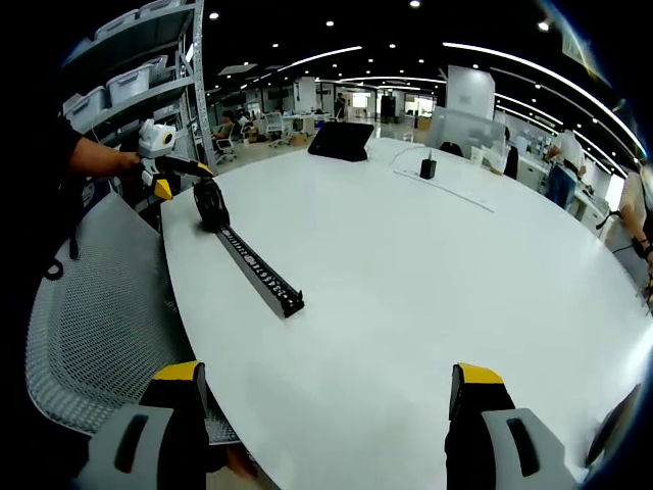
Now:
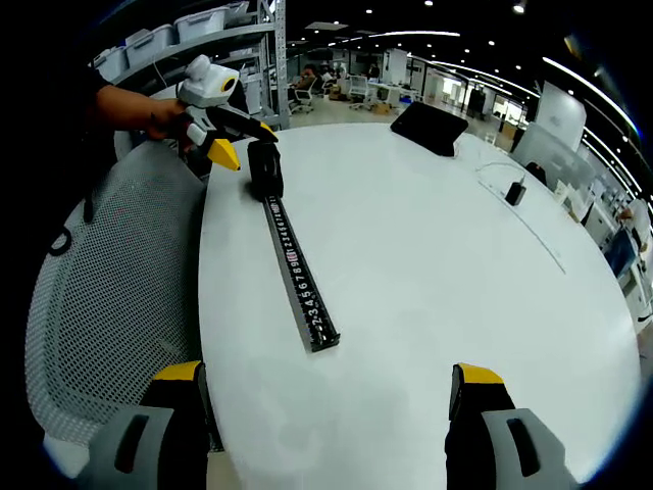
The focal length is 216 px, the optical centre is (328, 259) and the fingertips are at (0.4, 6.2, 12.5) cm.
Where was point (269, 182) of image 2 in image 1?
[217, 215]
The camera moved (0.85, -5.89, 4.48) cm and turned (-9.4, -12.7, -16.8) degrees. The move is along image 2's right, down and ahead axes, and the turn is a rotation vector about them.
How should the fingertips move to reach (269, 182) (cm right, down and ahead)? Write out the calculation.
In image 1: (217, 215)
Lens distortion: too large to triangulate
Depth: about 29.2 cm
Right of the camera: about -8.5 cm
Down from the camera: about -11.2 cm
Offset = (right, down, depth) - fingertips = (-8.5, -11.2, 29.2) - (0.4, 6.2, 12.5) = (-8.9, -17.4, 16.7) cm
Would the fingertips close on that exact spot? no
